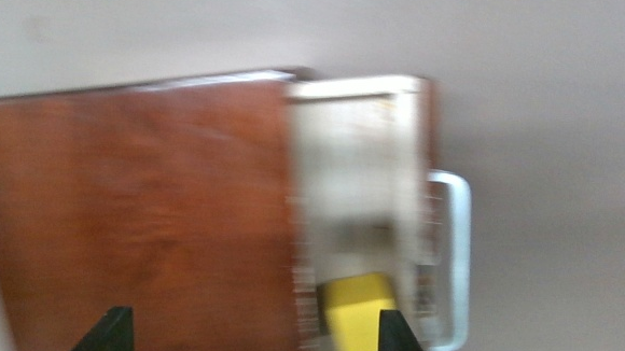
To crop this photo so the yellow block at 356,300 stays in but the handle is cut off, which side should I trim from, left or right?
right

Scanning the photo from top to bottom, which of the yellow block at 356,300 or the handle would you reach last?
the yellow block

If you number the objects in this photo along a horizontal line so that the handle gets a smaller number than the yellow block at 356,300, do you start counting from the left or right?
right

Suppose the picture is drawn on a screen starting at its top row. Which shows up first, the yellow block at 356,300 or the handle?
the handle

